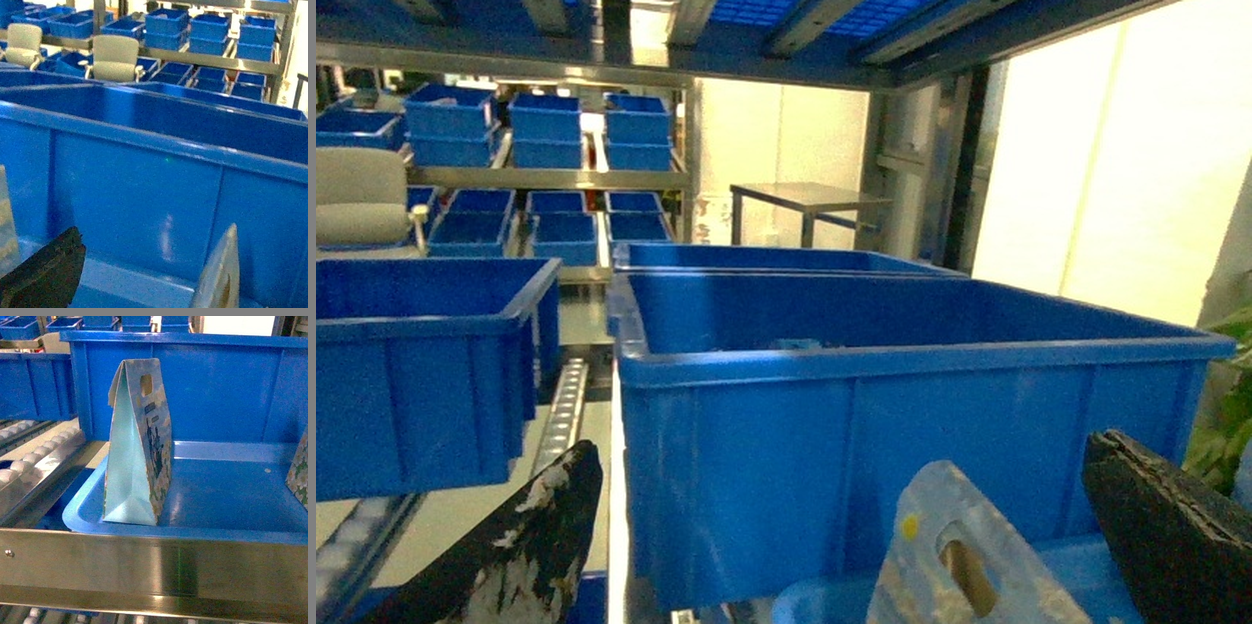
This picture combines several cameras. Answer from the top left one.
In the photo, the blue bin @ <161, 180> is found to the left of the gripper.
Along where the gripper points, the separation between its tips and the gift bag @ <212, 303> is 0.034 m.
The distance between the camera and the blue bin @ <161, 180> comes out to 0.351 m.
